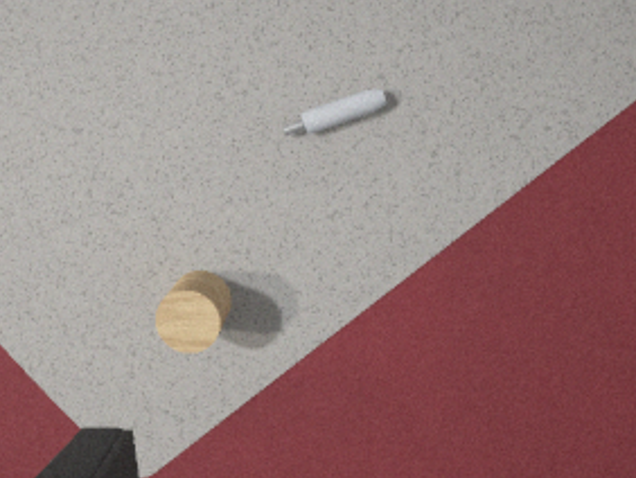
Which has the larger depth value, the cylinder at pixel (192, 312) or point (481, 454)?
point (481, 454)
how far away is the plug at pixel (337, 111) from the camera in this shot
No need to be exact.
0.34 metres
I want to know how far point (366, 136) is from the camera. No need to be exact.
0.35 metres
